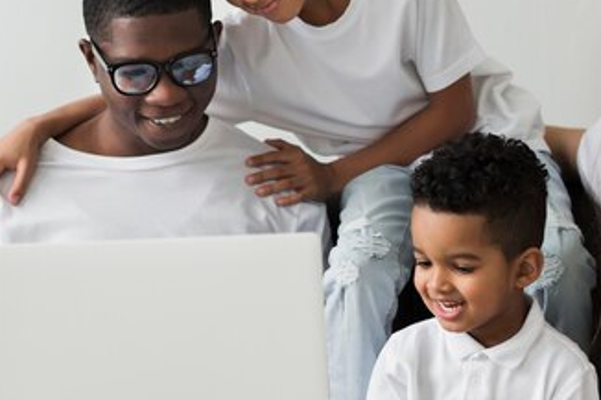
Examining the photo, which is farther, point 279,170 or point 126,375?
point 279,170

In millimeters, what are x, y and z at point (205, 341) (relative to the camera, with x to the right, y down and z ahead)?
(-114, 171, 1799)

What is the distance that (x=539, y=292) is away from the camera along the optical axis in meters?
2.19

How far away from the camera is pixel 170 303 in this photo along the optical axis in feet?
5.89

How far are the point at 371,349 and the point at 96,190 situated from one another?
0.47m

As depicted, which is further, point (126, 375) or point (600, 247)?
point (600, 247)

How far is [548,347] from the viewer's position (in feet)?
6.67

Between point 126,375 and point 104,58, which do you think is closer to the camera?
point 126,375

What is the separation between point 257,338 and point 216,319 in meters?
0.05

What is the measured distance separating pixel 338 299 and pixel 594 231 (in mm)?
456

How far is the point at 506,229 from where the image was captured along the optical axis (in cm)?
200

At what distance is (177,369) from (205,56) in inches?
20.6

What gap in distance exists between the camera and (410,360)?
2054mm

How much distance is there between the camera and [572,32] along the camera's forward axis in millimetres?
3018

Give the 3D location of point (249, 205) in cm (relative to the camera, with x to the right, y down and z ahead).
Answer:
(-8, 1, 226)

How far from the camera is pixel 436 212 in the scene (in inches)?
77.9

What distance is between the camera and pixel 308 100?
7.84 feet

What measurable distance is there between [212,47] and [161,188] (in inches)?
9.1

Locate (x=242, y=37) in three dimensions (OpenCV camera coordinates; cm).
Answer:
(-9, -26, 239)

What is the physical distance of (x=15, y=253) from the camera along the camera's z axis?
5.88ft

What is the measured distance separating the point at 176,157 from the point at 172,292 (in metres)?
0.49
